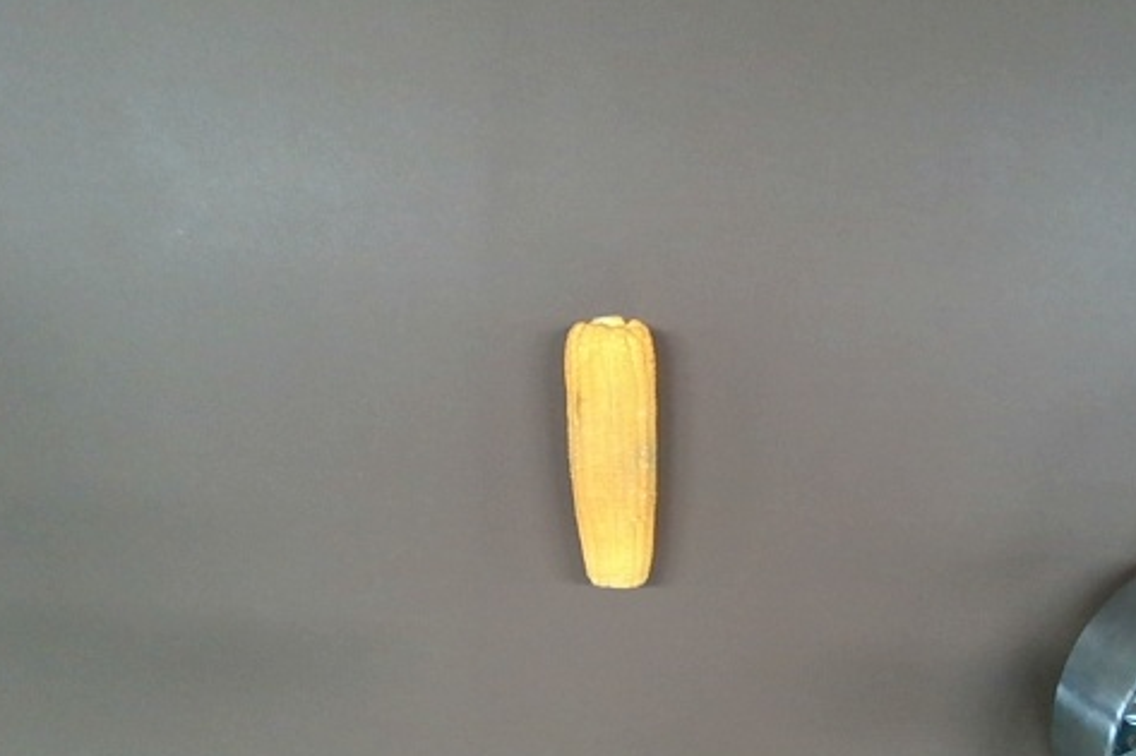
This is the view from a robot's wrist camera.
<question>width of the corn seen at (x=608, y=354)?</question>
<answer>Looks like 4.9 centimeters.</answer>
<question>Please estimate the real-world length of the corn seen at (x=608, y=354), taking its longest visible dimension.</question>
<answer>Around 15.5 centimeters long.</answer>
